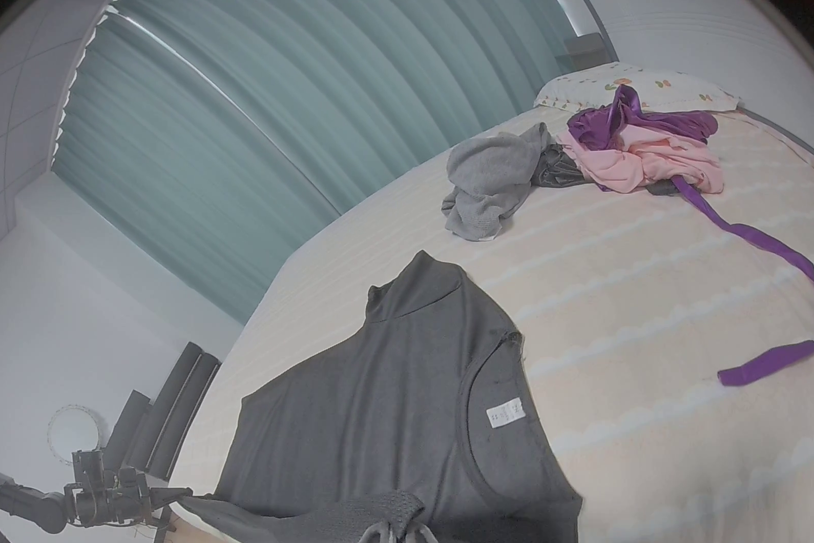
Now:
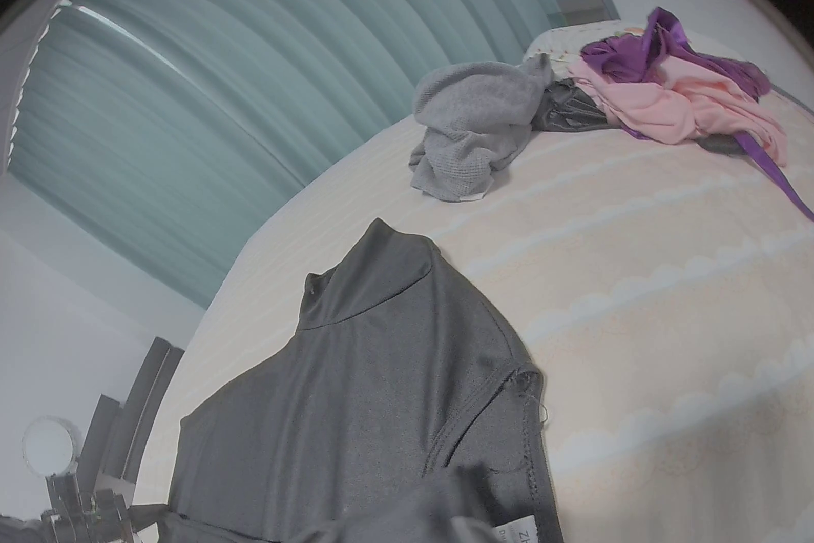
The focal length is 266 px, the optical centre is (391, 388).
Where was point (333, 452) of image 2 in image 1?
[401, 388]
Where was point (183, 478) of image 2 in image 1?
[249, 441]
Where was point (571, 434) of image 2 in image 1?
[537, 360]
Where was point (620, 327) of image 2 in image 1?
[564, 310]
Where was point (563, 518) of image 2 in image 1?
[534, 397]
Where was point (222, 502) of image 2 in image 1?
[299, 444]
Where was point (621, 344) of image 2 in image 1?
[564, 318]
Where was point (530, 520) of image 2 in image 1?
[518, 399]
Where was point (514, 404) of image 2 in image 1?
[508, 349]
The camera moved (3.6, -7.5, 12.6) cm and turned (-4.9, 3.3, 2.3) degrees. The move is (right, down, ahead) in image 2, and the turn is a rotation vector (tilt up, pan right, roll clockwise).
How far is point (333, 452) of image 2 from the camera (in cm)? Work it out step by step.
Match in image 1: (401, 388)
Lens distortion: small
Without the rotation = (401, 388) rotated by (4.9, -3.3, -2.3) degrees = (385, 365)
Disparity in y = 365 - 452 = -87 px
Pixels from centre = 365 - 388 = -23 px
Depth = (focal length × move down - pixels from centre × move ahead) / disparity = (266 × (-7.5) - (-23) × 12.6) / (-87) = (-1995 - (-289.8)) / (-87) = -1705.2 / (-87) = 19.6 cm
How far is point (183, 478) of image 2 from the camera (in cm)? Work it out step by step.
Match in image 1: (249, 441)
Lens distortion: too large to triangulate
Estimated depth ≈ 36.9 cm
